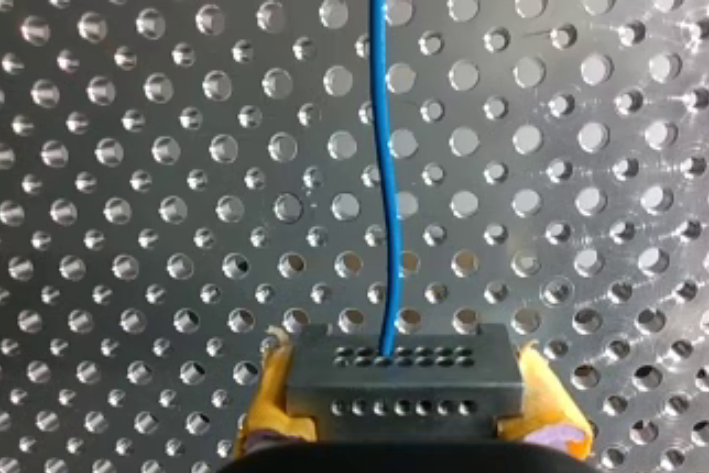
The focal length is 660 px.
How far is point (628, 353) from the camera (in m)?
0.224
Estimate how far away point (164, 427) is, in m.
0.251
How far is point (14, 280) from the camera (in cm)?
24.2
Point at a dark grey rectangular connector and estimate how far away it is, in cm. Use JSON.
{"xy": [432, 392], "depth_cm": 12.2}
